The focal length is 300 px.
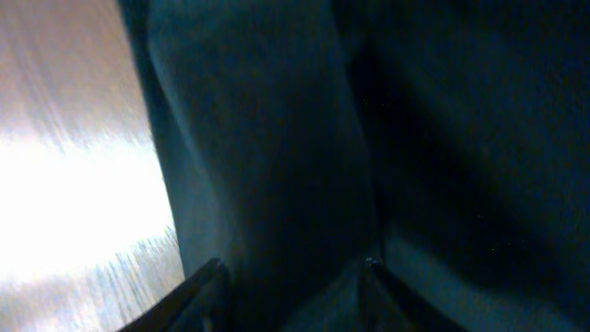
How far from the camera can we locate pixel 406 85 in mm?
152

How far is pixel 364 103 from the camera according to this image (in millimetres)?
160

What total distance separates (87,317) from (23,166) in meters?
0.17

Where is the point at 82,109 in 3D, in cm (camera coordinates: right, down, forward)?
(-18.6, -4.9, 26.3)

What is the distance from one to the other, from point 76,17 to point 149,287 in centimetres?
27.8

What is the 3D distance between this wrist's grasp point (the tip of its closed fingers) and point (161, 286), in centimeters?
13.5

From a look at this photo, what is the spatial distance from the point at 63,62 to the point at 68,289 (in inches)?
8.38

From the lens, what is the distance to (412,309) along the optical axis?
6.1 cm

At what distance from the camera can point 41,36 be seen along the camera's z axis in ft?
1.04

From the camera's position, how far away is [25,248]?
258mm

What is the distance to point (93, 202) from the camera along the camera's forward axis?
23.4cm

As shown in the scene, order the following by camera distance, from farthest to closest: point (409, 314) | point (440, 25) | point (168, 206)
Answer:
1. point (168, 206)
2. point (440, 25)
3. point (409, 314)

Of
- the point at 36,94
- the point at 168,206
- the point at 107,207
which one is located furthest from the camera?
the point at 36,94

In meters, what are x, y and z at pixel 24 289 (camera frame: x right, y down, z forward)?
(-0.224, 0.104, 0.248)

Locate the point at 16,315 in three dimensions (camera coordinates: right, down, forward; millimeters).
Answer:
(-228, 125, 246)

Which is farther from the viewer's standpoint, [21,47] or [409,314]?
[21,47]

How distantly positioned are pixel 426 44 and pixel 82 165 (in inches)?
10.61

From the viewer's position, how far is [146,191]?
213mm

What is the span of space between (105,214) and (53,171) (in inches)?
3.39

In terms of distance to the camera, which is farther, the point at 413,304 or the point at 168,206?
the point at 168,206

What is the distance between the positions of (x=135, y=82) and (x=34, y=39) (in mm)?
189

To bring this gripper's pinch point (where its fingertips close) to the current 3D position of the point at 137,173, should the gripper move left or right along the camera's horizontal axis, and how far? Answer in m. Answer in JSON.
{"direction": "left", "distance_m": 0.114}

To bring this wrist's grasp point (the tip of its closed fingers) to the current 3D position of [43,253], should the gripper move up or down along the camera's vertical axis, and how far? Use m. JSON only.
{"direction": "down", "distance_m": 0.039}

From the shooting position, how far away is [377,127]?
0.15m

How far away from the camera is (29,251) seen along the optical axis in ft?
0.84

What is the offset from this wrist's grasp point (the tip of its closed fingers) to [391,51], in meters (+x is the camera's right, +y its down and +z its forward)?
(0.053, -0.095, 0.064)

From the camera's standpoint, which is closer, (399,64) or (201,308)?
(201,308)
